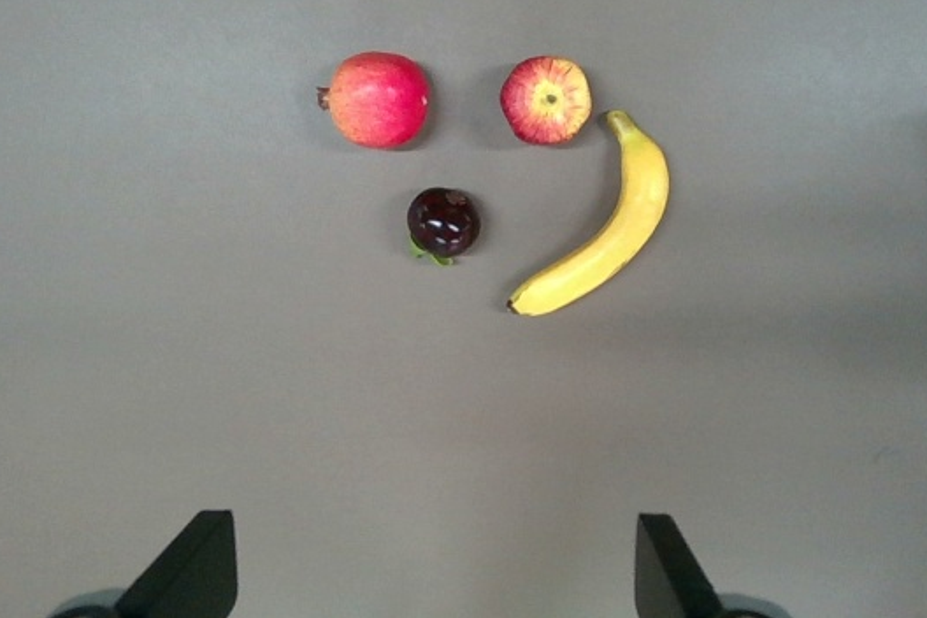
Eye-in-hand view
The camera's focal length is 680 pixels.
How far is the banana displaced sideways from the gripper fingers? A rough figure will do. Use a full sentence.
Answer: The arm's lateral step to align the jaws with the banana is 4 inches to the right.
Should the gripper go up or down in the onboard camera view so it's aimed squarely at the uniformly red round fruit seen at (376, 95)? Use a full sentence.
Answer: Aiming the end effector at the uniformly red round fruit seen at (376, 95) requires, in the camera image, a move up.
If the end effector travels 30 inches straight along where it's pointed, does it stop short of the banana?
Answer: No.
how far is the small dark fruit seen at (443, 218) away from the gripper tips
A rough figure will do. Use a full sentence.
Answer: Distance from the claw tips to the small dark fruit seen at (443, 218) is estimated at 16 inches.
Is the uniformly red round fruit seen at (376, 95) on the left or right of the gripper as seen in the photo? Use a full sentence.
Answer: With the gripper as reference, the uniformly red round fruit seen at (376, 95) sits to the left.
Along the approach axis, how far is the uniformly red round fruit seen at (376, 95) ahead of the jaws? A rough figure will do. Use a full sentence.
Answer: For the fingertips to be even with the uniformly red round fruit seen at (376, 95), the arm must advance 15 inches.
